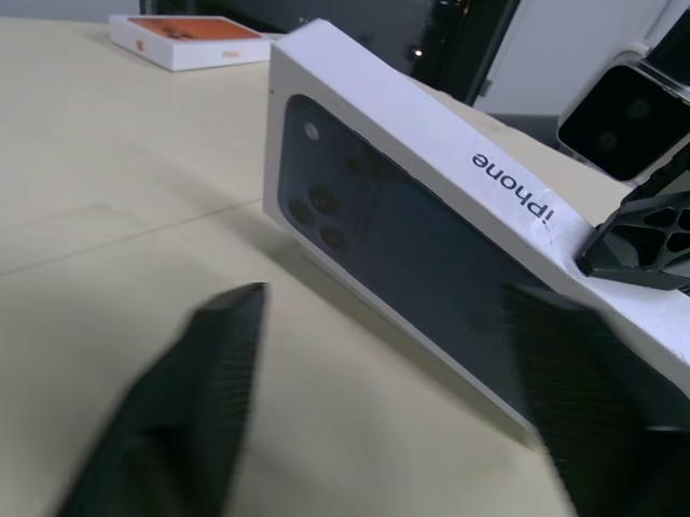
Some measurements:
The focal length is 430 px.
The depth at the point at (423, 374) is 22 cm.
Comparing the point at (369, 363) with the point at (444, 263), the nearer to the camera is the point at (444, 263).
Between the point at (442, 139) and the point at (248, 395), the one more in the foreground is the point at (248, 395).
